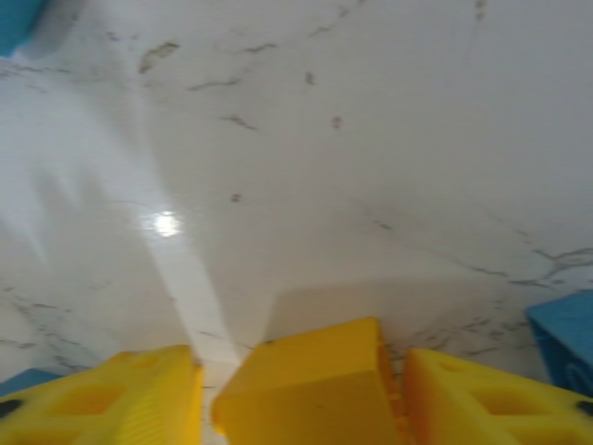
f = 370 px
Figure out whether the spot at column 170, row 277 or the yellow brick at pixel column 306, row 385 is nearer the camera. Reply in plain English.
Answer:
It's the yellow brick at pixel column 306, row 385.
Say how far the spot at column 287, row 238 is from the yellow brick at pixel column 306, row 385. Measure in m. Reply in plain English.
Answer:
That's roughly 0.043 meters.
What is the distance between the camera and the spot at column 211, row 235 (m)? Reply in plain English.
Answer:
Somewhere near 0.113 meters.
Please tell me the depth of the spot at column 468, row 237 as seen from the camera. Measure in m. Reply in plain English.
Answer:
Roughly 0.097 meters.
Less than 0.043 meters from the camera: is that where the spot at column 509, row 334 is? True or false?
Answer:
False
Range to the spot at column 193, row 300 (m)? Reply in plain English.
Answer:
0.117 meters, roughly.
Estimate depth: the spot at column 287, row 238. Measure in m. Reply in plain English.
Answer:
Around 0.108 meters.
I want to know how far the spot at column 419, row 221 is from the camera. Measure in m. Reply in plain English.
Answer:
The spot at column 419, row 221 sits about 0.099 meters away.
